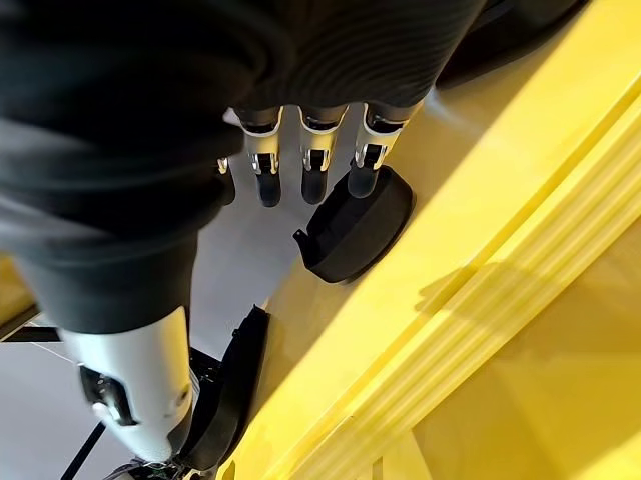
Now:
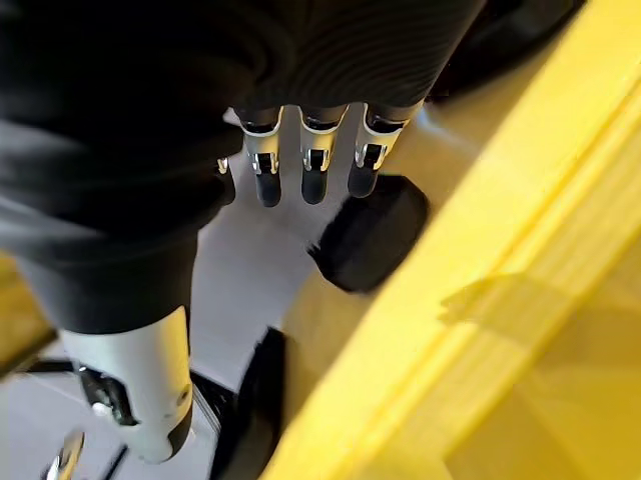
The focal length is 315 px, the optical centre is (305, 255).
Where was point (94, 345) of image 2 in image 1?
on the gripper
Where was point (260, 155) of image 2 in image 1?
on the gripper
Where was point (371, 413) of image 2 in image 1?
[334, 406]
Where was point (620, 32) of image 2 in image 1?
[623, 31]
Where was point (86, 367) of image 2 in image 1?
on the gripper
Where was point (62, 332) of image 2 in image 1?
on the gripper
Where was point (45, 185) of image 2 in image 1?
on the gripper
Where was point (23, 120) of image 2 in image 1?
on the gripper
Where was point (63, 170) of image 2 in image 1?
on the gripper
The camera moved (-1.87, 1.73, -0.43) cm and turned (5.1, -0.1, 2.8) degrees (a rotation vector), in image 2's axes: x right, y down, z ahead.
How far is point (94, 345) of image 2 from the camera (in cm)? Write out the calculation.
Same point in image 1: it moves with the camera, so can't triangulate
Depth by eye: about 6.4 cm
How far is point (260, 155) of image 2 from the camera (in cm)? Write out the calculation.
Same point in image 1: it moves with the camera, so can't triangulate
Depth by eye: about 16.7 cm
